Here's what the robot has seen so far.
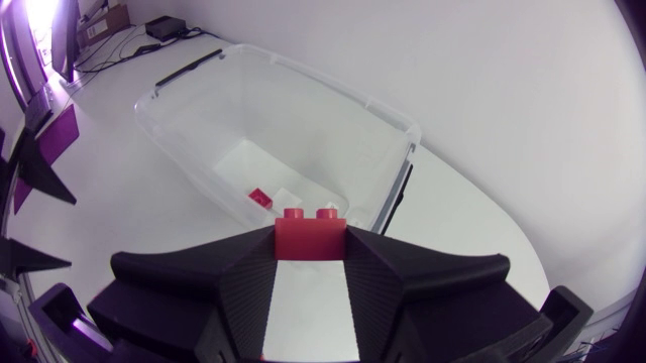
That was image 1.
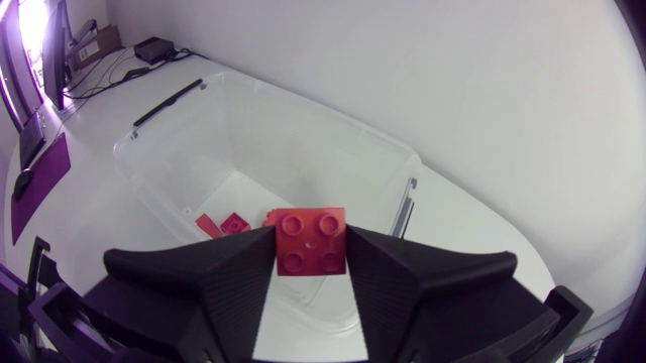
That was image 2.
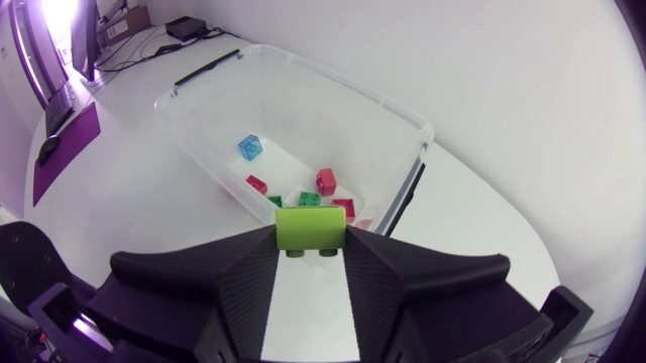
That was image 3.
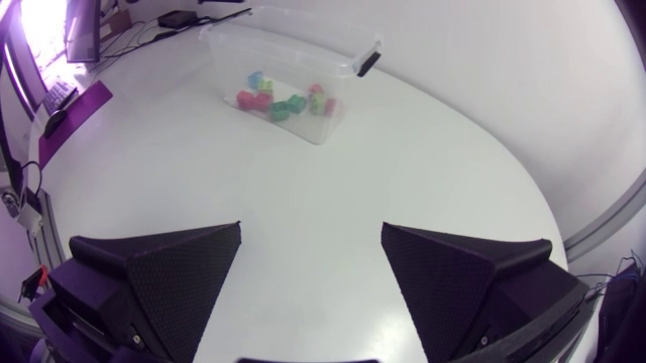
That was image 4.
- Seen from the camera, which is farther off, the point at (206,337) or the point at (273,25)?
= point at (273,25)
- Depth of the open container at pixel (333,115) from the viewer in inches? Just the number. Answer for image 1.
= 11.2
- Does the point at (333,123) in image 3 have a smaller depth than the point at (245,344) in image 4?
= No.
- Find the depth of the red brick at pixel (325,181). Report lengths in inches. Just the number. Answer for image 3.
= 13.6
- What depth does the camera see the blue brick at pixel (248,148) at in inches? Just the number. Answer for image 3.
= 14.9
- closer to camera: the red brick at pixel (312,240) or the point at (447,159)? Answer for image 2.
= red brick at pixel (312,240)
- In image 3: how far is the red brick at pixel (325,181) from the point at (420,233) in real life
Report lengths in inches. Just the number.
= 7.1
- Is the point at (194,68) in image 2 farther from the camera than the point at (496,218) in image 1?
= Yes.
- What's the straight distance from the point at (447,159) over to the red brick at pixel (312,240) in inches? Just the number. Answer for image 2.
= 16.8
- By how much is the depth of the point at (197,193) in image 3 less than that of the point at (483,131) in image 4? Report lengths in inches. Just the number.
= 6.3
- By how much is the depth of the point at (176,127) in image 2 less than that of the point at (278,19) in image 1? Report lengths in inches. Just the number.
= 10.1
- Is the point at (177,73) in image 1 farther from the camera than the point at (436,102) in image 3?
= No.
